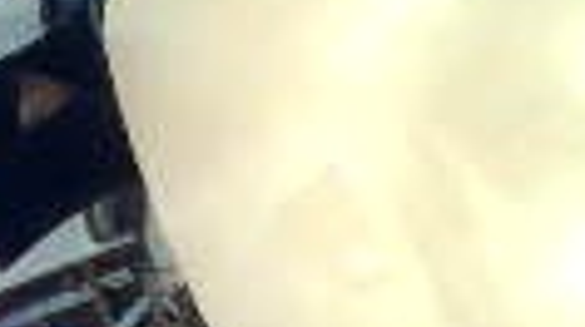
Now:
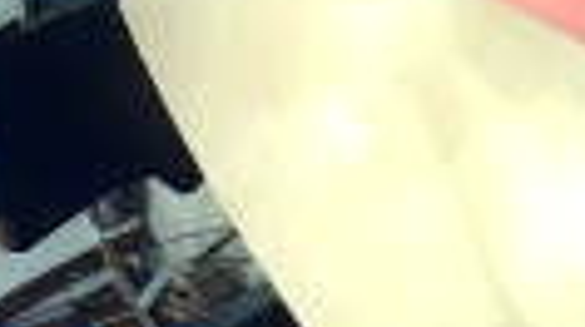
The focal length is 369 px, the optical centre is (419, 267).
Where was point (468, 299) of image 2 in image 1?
out of view
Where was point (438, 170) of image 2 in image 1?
[382, 295]
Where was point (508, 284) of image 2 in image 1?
out of view
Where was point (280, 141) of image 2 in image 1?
[227, 218]
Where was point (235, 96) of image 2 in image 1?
[189, 159]
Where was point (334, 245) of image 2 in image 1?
out of view
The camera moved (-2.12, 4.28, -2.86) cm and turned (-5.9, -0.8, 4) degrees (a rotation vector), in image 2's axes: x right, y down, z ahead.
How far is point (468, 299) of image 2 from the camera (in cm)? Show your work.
Same point in image 1: out of view, so can't triangulate
Estimated depth ≈ 19.7 cm
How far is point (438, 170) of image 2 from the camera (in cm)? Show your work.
Same point in image 1: (382, 295)
Lens distortion: small
With the camera's turn undone = (382, 295) rotated by (5.9, 0.8, -4) degrees = (388, 259)
Shift in y = 259 − 170 = 89 px
Pixels from centre = 259 − 267 = -8 px
Depth = (focal length × move down − pixels from centre × move ahead) ÷ shift = (369 × 4.28 − (-8) × (-2.86)) ÷ 89 = (1579.32 − 22.88) ÷ 89 = 1556.44 ÷ 89 = 17.5 cm
